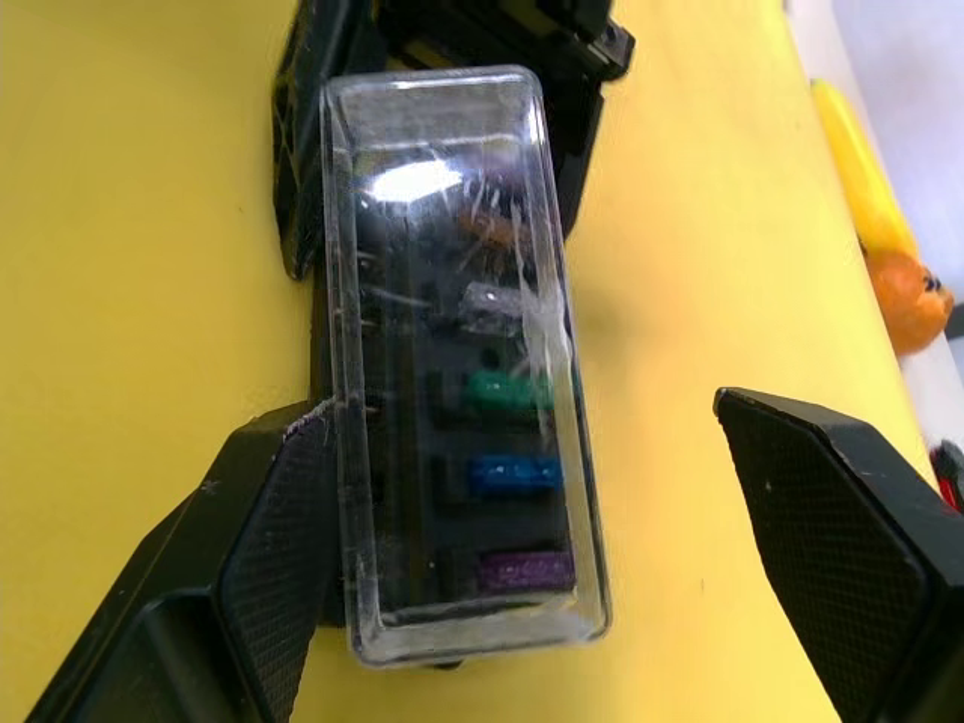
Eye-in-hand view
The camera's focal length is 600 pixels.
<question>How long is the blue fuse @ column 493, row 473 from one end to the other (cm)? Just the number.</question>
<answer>1.7</answer>
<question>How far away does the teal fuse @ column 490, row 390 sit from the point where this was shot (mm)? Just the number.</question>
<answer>112</answer>
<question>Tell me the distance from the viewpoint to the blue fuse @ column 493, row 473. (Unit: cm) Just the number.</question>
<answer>10.7</answer>
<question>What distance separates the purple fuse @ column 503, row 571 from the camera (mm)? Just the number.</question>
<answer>102</answer>
